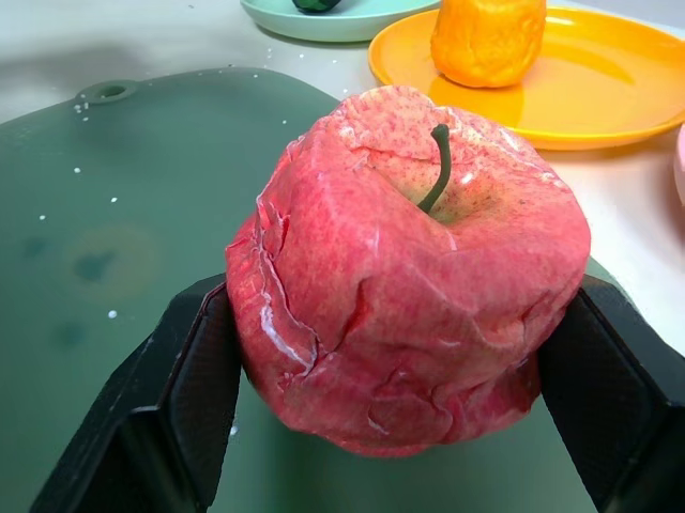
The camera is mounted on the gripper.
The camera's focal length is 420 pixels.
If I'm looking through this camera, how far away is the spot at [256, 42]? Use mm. About 342 mm.
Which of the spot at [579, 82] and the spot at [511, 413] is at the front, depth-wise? The spot at [511, 413] is closer.
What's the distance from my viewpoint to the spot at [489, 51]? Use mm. About 243 mm from the camera.
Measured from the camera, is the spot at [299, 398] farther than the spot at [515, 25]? nope
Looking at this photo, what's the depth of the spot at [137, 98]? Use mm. Somewhere near 259 mm.
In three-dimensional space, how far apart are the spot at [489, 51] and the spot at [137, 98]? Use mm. Around 213 mm.
